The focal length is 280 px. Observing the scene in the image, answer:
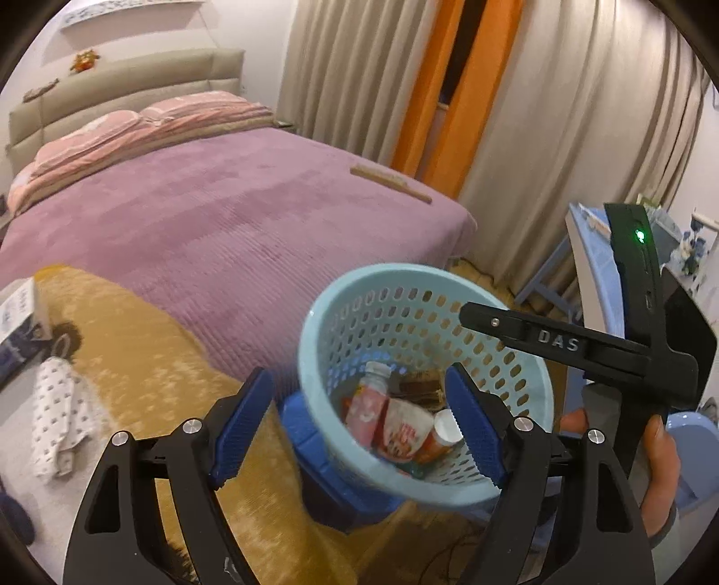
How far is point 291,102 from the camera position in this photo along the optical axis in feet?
6.433

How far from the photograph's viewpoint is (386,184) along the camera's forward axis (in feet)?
3.237

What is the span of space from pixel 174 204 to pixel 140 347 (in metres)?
0.684

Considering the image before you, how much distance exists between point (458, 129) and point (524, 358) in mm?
1561

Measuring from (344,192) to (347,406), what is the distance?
692mm

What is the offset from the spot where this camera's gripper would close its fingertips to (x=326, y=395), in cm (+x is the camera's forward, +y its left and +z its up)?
(5.9, 2.4, -3.5)

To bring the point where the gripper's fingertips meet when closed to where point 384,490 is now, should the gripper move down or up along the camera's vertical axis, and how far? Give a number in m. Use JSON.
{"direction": "down", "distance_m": 0.093}

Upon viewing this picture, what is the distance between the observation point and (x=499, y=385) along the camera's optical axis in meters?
0.321

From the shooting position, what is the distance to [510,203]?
1399mm

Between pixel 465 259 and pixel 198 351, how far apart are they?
6.007 ft

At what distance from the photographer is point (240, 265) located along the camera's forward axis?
514 millimetres

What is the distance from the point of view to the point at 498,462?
0.063 meters

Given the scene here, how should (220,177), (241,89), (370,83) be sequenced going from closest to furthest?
(220,177)
(370,83)
(241,89)

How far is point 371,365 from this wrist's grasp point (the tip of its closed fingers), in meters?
0.283

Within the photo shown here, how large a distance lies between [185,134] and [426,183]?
1504 mm

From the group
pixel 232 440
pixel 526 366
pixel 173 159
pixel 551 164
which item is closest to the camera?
pixel 232 440

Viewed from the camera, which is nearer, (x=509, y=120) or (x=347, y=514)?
(x=347, y=514)

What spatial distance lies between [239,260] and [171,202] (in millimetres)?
388

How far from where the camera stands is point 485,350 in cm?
34.0

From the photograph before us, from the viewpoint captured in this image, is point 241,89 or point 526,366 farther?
point 241,89

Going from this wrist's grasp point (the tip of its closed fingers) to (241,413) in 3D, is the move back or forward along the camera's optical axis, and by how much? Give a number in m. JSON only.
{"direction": "back", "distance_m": 0.048}

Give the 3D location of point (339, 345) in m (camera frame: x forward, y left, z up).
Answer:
(0.332, 0.024, -0.058)

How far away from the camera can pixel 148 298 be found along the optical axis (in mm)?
398

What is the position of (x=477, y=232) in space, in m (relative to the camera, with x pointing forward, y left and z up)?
(1.625, -0.750, 0.420)

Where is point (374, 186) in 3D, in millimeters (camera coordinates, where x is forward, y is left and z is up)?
(966, -55, 414)

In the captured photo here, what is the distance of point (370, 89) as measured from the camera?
4.956 feet

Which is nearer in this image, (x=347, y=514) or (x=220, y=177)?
(x=347, y=514)
